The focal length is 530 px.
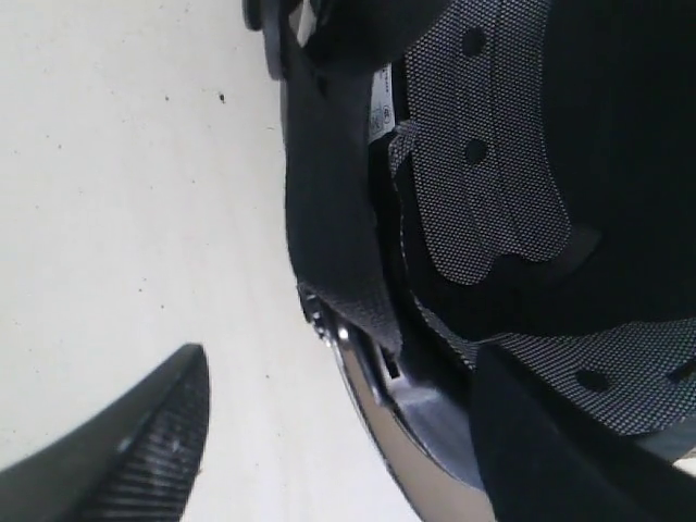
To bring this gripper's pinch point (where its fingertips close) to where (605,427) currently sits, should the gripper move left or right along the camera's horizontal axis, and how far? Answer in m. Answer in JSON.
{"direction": "right", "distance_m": 0.040}

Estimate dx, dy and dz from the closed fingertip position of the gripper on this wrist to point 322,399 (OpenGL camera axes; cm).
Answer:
(-1.2, -5.3, -16.0)

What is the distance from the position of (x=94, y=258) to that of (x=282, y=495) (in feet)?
0.499

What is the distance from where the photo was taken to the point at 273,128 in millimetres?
254

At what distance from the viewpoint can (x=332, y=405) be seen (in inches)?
11.11

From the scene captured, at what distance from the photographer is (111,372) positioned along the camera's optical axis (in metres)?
0.239

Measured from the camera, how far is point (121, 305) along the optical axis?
0.237 m

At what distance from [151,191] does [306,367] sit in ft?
0.375

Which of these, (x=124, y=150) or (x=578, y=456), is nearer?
(x=578, y=456)

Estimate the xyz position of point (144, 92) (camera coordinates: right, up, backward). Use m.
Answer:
(-0.087, 0.062, -0.231)

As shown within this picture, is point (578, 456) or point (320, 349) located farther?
point (320, 349)

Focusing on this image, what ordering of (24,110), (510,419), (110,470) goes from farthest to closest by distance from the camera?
(24,110) > (510,419) > (110,470)

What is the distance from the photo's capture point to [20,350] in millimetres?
225

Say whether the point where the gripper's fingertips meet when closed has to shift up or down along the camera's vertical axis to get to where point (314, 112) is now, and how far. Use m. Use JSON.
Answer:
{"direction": "up", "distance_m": 0.061}

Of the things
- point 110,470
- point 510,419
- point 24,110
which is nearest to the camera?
point 110,470

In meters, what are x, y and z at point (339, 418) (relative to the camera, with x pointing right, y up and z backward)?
(-0.004, -0.096, -0.285)

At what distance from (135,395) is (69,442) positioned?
0.049 feet

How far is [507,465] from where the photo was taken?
9.8 cm

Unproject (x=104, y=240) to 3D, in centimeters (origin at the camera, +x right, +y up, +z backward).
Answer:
(-10.4, -0.1, -23.2)

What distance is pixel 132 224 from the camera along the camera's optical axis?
0.770 ft

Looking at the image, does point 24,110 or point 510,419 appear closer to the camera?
point 510,419

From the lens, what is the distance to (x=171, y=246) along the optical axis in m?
0.242

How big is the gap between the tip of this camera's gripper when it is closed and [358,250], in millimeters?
29

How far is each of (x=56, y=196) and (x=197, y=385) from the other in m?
0.156

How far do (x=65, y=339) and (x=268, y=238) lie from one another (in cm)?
9.7

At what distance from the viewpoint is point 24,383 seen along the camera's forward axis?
227mm

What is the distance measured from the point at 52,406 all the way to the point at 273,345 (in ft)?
0.321
